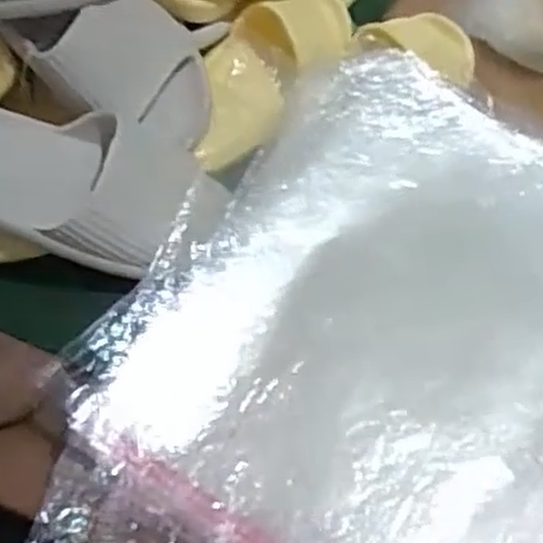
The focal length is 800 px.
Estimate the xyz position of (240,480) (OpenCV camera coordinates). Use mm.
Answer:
(-20, 132, 499)

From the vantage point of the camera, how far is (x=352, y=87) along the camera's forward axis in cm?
64.7

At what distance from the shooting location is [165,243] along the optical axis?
583 millimetres

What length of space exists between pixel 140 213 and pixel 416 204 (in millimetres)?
212

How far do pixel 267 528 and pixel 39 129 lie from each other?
12.88 inches

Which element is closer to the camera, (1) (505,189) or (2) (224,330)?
(2) (224,330)

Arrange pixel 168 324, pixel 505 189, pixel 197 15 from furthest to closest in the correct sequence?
pixel 197 15, pixel 505 189, pixel 168 324

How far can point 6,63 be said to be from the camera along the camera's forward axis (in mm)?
621

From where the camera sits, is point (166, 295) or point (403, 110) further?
point (403, 110)

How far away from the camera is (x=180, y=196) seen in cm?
60.2

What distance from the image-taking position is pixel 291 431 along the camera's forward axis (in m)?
0.515

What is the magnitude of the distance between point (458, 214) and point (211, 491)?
28.3 centimetres

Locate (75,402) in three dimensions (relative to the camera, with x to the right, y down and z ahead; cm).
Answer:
(-12.2, 8.2, 49.7)

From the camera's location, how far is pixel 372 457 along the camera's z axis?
50.2 cm

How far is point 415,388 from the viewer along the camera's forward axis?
531 millimetres

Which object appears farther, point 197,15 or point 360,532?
point 197,15

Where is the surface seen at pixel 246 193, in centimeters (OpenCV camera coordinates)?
(-1.9, -5.9, 60.9)

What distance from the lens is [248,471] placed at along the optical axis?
502 mm

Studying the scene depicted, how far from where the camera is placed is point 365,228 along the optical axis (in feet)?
1.985

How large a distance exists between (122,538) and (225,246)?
0.211 m

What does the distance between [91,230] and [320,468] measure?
0.229 m

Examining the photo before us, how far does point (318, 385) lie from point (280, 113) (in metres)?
0.255

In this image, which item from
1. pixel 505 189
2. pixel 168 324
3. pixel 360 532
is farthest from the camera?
pixel 505 189
